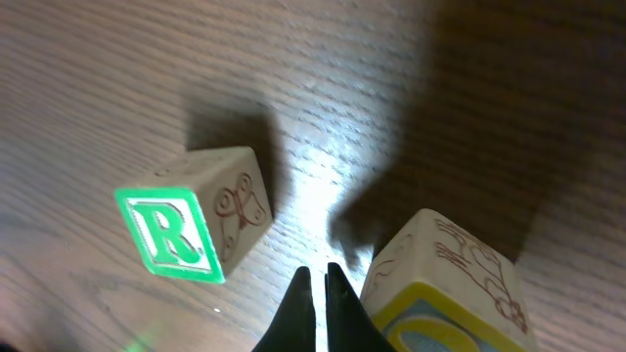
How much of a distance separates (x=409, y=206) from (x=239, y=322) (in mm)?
98

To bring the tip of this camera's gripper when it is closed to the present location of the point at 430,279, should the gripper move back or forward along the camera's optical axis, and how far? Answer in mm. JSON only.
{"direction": "back", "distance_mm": 29}

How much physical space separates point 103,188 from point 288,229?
0.09 meters

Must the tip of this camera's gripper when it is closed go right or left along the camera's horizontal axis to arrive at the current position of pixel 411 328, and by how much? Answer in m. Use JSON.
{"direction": "right", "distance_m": 0.022}

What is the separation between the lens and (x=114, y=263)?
0.16 metres

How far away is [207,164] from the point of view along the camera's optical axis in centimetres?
9.1

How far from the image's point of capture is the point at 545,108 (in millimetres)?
69

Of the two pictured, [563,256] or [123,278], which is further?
[123,278]

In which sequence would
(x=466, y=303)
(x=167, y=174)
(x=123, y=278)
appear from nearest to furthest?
(x=466, y=303), (x=167, y=174), (x=123, y=278)

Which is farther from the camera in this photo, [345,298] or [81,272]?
[81,272]

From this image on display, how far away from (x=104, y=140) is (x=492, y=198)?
0.14 metres

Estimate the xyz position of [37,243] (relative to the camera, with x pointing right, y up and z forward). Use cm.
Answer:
(-15.9, -4.1, 18.4)

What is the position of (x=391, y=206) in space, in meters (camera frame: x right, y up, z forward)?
(0.024, -0.009, 0.092)

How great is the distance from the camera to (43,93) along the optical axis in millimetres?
128

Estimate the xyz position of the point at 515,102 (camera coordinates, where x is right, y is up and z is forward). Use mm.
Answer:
(46, 16, 70)

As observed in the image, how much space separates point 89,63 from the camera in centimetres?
11.2

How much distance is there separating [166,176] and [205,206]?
0.68 inches

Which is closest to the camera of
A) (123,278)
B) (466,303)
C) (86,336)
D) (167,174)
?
(466,303)

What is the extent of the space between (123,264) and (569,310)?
18.0 centimetres

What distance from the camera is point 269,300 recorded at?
129 millimetres

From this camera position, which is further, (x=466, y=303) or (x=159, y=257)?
(x=159, y=257)

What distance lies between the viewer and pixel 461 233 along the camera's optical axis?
8.5 cm

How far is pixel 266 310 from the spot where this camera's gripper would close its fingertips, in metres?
0.05

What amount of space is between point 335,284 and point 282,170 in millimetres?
39

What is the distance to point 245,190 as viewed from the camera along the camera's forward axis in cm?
9.5

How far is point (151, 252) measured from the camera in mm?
92

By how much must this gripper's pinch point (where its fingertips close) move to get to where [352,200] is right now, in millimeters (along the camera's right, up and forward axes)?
(13, 27, 1)
